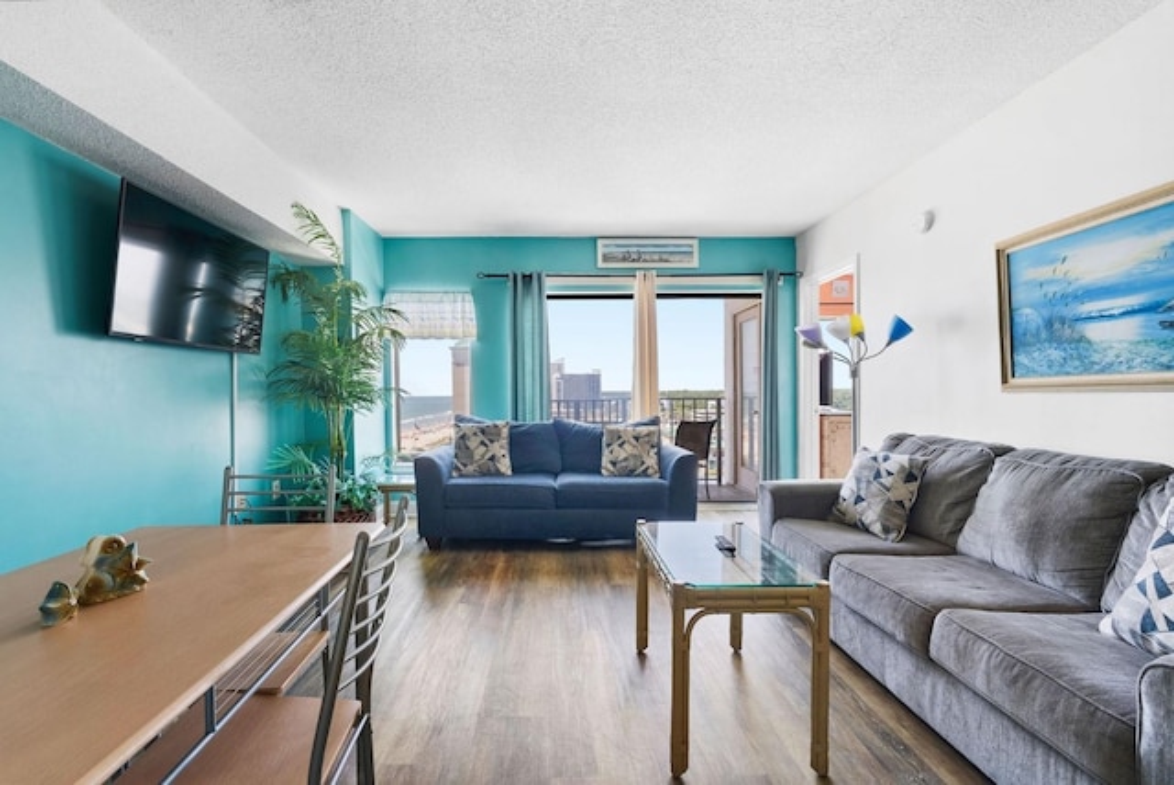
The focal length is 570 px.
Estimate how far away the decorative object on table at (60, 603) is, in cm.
108.1
